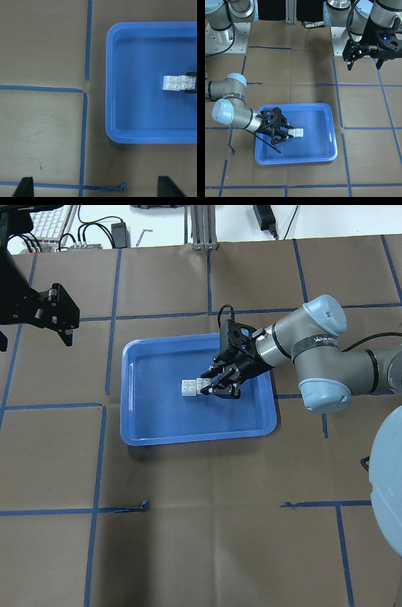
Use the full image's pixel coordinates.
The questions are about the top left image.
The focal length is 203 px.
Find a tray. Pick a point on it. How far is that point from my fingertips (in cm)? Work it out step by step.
Where the fingertips would meet: at (96, 178), depth ≈ 16.0 cm
Tray: at (141, 114), depth ≈ 48.3 cm
Ahead = object depth − fingertip depth = 48.3 − 16.0 = 32.3 cm
Right of the fingertips ≈ 13.1 cm
Down from the fingertips ≈ -3.8 cm
Total distance = √(ahead² + right² + down²) = √(32.3² + 13.1² + (-3.8)²) = 35.1 cm
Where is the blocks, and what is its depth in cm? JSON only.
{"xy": [179, 83], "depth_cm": 45.4}
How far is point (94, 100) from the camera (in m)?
0.483
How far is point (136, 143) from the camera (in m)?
0.490
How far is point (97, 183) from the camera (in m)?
0.503
